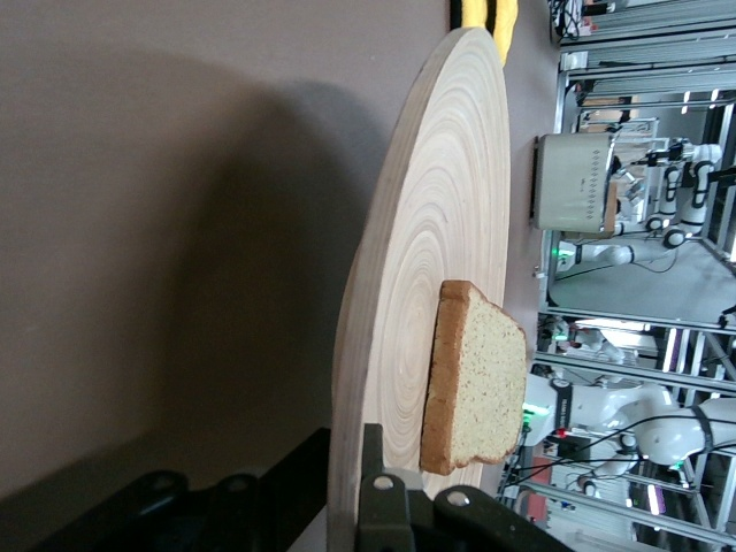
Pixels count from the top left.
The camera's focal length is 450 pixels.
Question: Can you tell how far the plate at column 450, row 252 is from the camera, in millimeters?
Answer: 245 millimeters.

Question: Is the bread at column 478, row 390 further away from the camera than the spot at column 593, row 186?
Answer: No.

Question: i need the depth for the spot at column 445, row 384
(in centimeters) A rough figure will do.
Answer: 23 centimeters.

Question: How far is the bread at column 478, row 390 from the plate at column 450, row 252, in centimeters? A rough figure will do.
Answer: 8 centimeters.

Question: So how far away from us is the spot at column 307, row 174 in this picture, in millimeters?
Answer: 215 millimeters.

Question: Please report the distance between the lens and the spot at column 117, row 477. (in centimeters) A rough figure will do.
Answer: 13 centimeters.

